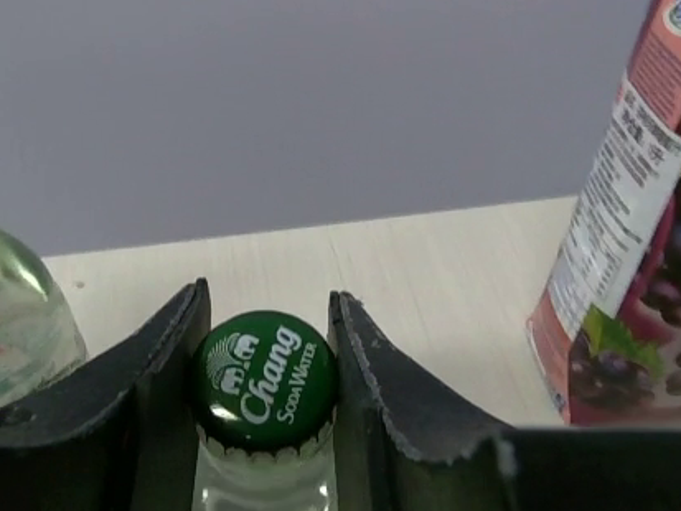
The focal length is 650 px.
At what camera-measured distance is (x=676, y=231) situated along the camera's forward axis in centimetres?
21.4

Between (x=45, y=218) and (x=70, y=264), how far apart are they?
0.502 feet

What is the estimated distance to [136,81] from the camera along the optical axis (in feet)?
1.367

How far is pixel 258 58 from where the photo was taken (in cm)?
42.4

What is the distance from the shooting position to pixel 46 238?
49.5 cm

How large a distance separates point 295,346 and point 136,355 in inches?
1.00

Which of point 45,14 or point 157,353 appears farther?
point 45,14

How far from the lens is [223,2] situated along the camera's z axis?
1.275 feet

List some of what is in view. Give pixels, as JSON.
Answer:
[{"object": "crimped metal cap", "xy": [263, 379]}]

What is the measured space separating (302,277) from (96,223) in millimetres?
224

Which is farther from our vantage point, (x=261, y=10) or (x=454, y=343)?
(x=261, y=10)

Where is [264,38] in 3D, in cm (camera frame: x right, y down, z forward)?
(-5.0, -14.2, 41.3)

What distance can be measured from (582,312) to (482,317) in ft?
0.249

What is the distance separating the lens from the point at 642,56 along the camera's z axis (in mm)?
216

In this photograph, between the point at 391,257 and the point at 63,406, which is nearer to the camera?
the point at 63,406

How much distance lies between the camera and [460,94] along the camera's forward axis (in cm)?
47.4

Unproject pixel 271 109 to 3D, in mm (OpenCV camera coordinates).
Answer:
(-50, -104, 455)

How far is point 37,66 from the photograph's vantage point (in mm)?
394
